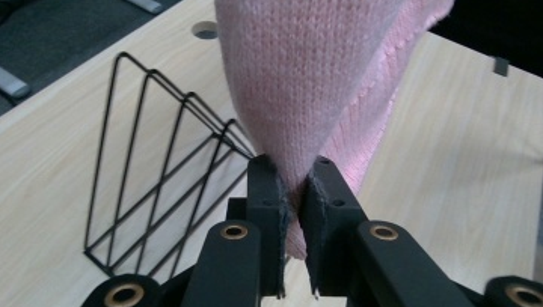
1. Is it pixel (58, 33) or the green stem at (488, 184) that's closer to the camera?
No green stem in view.
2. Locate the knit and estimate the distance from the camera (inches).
(302, 69), 3.2 inches
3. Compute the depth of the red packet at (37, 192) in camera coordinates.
No red packet visible.
